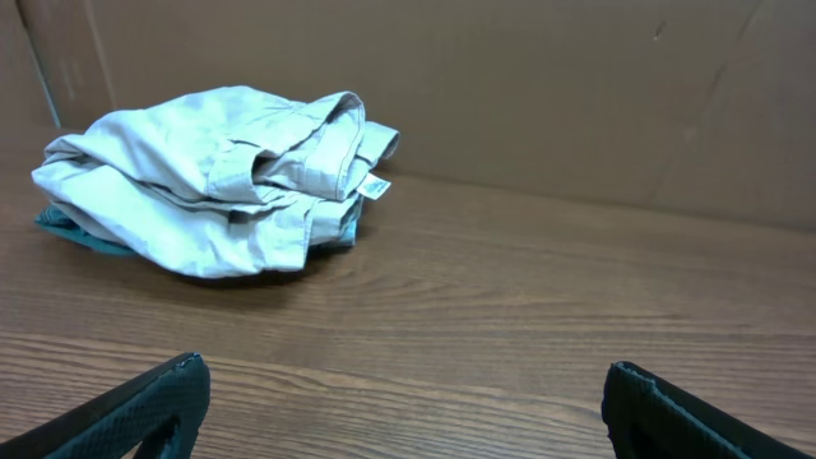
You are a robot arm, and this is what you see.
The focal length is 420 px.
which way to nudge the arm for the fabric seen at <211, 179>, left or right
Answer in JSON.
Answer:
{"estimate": "left"}
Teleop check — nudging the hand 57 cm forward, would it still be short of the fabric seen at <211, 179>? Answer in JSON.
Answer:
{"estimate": false}
